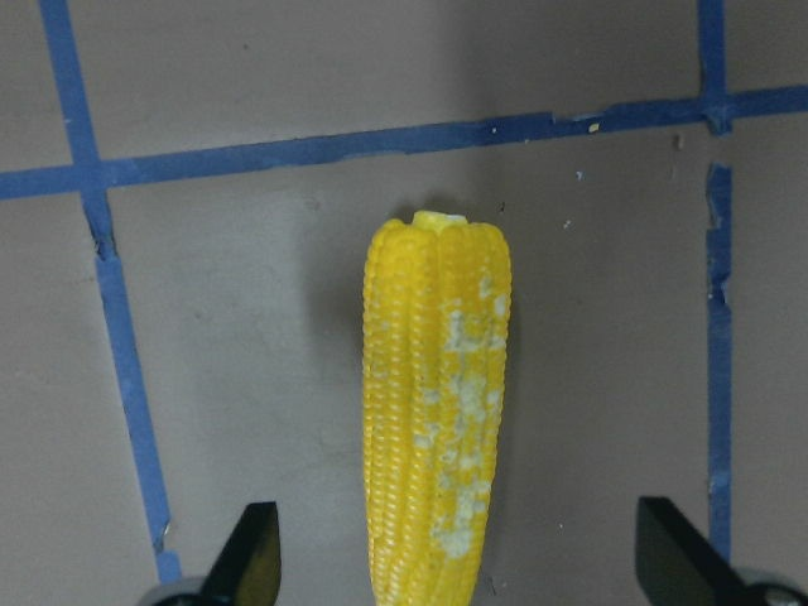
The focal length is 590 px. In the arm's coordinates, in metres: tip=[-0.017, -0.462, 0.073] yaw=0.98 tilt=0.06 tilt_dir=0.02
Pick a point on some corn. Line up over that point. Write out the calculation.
Corn: at (436, 293)
Where the gripper would land: (441, 457)
Offset right in the image ~ -0.001 m
Offset up in the image ~ 0.056 m
Image right, in the arm's axes = (cos(yaw), sin(yaw)) = (cos(0.98), sin(0.98)) = (0.557, 0.830)
Image up, in the arm's axes = (-sin(yaw), cos(yaw)) = (-0.830, 0.557)
Move = offset right * image right + offset up * image up = -0.001 * (0.557, 0.830) + 0.056 * (-0.830, 0.557) = (-0.047, 0.030) m
New position = tip + move = (-0.017, -0.462) + (-0.047, 0.030) = (-0.064, -0.432) m
Distance to move = sqrt((-0.047)**2 + 0.030**2) = 0.056 m
Lined up to begin with (within 0.02 m)? 0.056 >= 0.02, so no
